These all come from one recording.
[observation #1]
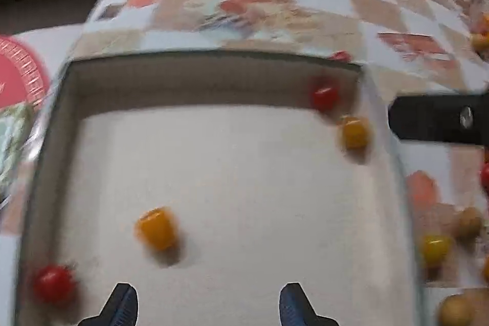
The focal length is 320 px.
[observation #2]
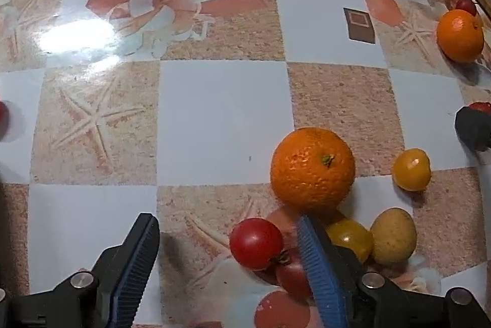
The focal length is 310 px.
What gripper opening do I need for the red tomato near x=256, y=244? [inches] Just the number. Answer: 0.8
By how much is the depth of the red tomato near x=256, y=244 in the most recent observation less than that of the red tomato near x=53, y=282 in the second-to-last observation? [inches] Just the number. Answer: 1.2
